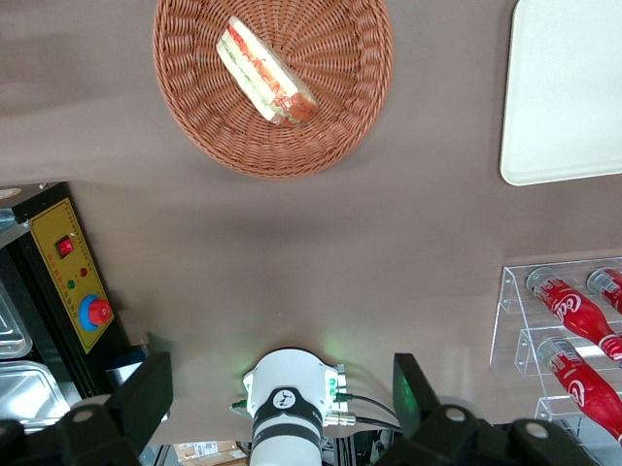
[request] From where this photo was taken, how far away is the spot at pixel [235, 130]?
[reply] About 21.2 inches from the camera.
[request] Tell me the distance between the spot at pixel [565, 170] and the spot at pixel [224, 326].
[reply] approx 24.9 inches
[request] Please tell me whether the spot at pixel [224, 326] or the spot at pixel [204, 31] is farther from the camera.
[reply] The spot at pixel [224, 326] is more distant.
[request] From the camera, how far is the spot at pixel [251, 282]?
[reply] Roughly 26.2 inches.
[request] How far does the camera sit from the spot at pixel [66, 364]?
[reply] 22.7 inches.
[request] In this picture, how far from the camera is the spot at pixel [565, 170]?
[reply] 22.6 inches or so.
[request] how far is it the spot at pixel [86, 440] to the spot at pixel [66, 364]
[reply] I get 23.6 inches.
